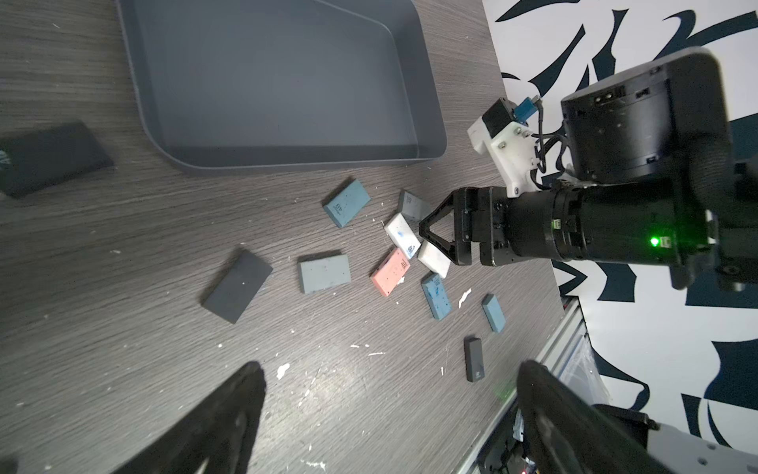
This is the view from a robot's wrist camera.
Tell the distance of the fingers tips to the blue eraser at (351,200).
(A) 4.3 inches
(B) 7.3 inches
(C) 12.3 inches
B
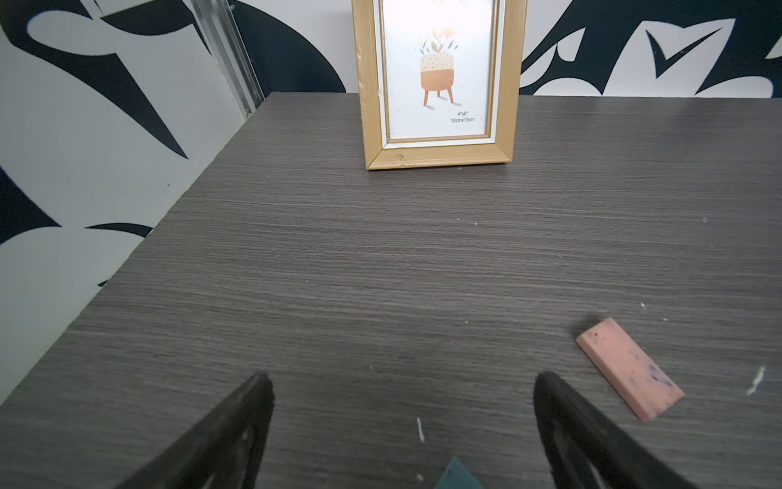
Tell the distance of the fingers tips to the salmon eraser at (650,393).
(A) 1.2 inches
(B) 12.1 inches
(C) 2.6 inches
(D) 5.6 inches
D
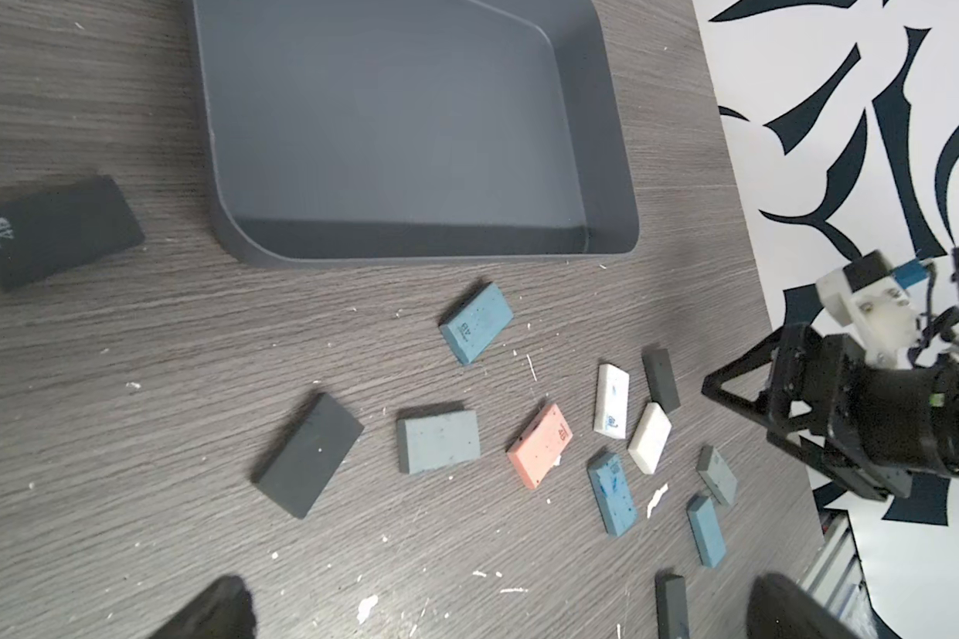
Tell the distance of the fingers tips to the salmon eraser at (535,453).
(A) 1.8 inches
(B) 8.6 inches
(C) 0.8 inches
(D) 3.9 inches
B
